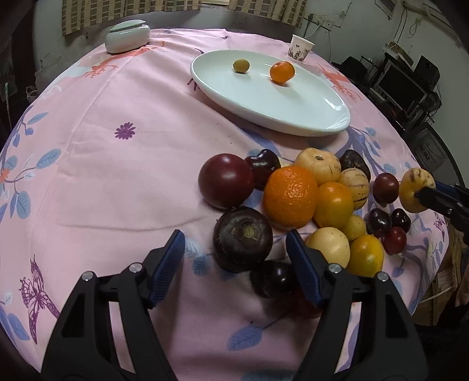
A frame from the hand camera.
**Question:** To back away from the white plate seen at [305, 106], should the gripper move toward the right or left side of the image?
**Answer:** left

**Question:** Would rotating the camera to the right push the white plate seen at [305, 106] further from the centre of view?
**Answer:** no

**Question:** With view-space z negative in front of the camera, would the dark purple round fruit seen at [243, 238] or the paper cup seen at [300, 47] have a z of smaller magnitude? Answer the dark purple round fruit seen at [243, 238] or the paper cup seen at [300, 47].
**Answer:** the dark purple round fruit

